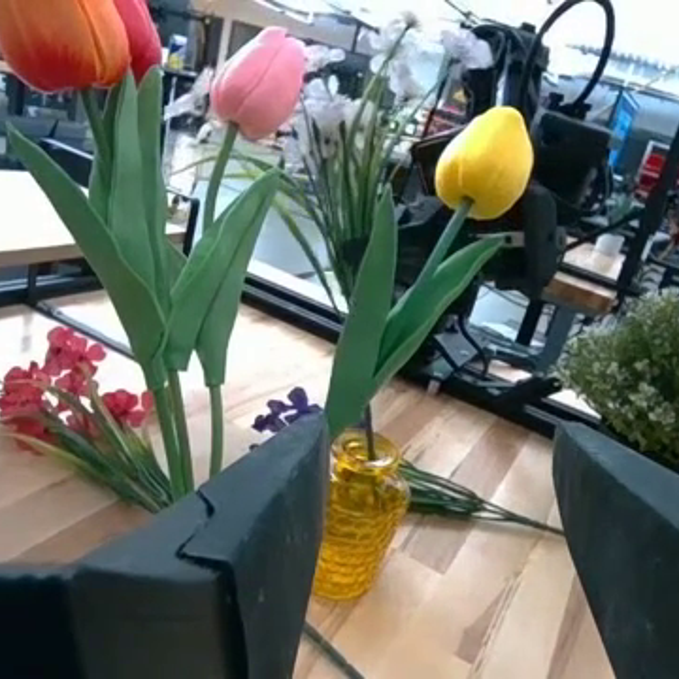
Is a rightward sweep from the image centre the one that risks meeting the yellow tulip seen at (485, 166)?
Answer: Yes
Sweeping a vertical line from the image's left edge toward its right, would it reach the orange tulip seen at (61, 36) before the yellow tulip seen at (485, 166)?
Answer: Yes
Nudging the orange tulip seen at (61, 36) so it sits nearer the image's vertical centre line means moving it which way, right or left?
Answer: Right
